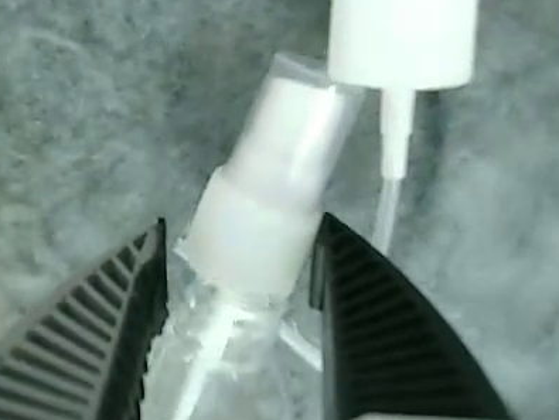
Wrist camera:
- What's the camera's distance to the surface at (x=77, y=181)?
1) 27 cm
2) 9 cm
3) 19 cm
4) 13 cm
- 4) 13 cm
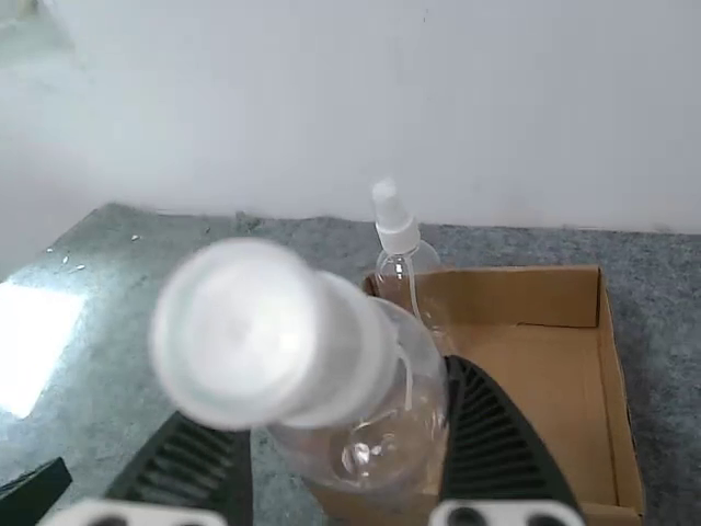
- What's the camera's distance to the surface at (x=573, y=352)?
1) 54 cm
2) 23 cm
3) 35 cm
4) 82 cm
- 3) 35 cm
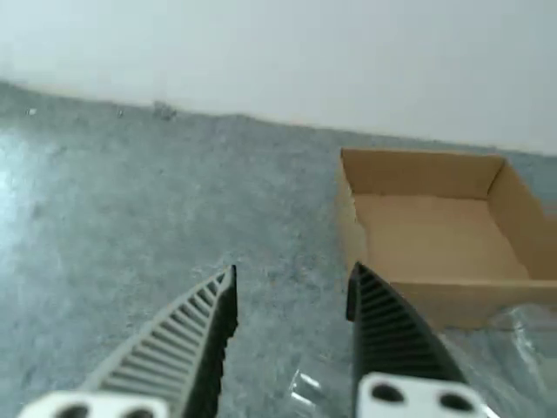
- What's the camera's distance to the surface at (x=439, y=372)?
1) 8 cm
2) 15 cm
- 1) 8 cm
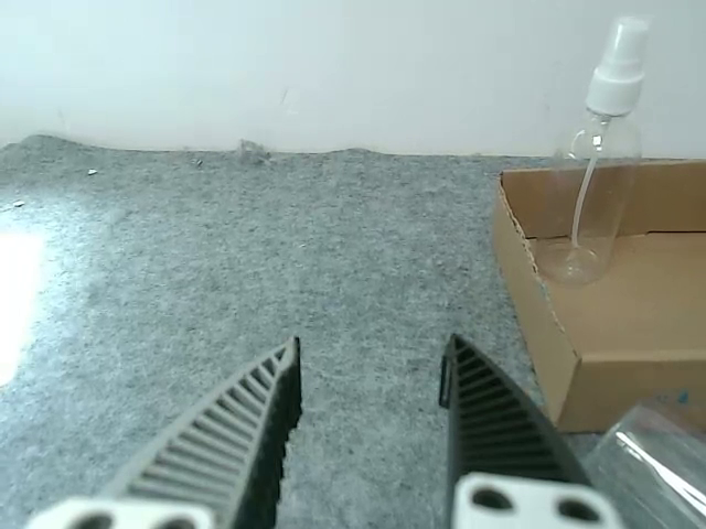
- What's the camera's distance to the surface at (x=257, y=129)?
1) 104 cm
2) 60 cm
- 2) 60 cm
